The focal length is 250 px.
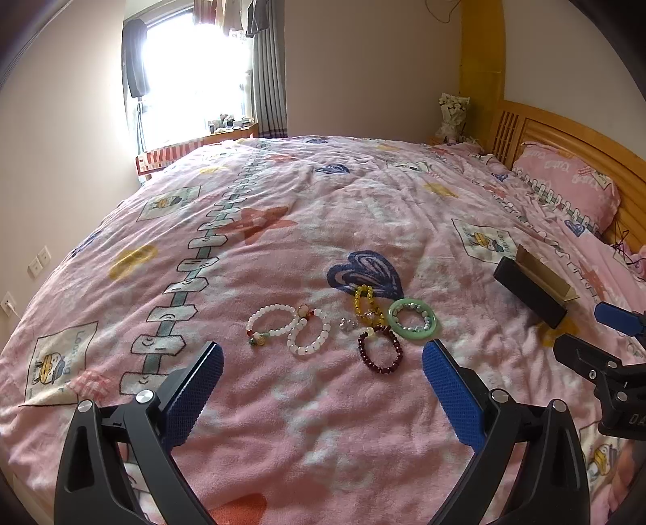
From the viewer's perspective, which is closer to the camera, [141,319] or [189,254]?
[141,319]

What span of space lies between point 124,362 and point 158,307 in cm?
11.0

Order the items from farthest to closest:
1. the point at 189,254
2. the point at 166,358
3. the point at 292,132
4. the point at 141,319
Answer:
1. the point at 292,132
2. the point at 189,254
3. the point at 141,319
4. the point at 166,358

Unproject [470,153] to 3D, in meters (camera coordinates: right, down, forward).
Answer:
(0.932, -0.781, 1.210)

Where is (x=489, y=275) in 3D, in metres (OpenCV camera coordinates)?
(0.318, -0.006, 0.394)

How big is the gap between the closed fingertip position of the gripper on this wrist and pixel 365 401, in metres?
0.154

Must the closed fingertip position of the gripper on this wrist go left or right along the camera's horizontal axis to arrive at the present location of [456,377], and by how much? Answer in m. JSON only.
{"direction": "right", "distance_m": 0.053}

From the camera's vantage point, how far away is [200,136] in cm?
169.3

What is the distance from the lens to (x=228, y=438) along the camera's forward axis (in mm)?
201

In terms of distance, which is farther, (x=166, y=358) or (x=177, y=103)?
(x=177, y=103)

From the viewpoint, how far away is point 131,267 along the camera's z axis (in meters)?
0.382

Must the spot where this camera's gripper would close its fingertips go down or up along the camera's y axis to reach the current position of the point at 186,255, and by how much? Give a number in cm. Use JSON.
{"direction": "up", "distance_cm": 7.9}

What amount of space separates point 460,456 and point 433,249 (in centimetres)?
36.7

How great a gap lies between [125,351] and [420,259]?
50.0cm

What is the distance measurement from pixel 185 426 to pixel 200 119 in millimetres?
2981

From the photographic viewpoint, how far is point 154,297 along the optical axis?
1.127 feet

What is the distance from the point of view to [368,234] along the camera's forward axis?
18.71 inches

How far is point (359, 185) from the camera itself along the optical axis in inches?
27.66

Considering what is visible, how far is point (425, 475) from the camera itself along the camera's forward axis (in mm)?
170

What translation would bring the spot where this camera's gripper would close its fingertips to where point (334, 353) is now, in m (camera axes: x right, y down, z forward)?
(0.016, 0.056, 0.160)

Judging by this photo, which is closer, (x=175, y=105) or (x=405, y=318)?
(x=405, y=318)

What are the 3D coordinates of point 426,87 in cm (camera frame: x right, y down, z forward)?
(87.8, -158.5, 147.6)

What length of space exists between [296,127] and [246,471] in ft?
7.007

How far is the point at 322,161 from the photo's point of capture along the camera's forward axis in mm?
894

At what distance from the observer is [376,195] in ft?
2.084

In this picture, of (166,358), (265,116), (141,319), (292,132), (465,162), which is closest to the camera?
(166,358)

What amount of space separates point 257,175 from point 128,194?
1.701 metres
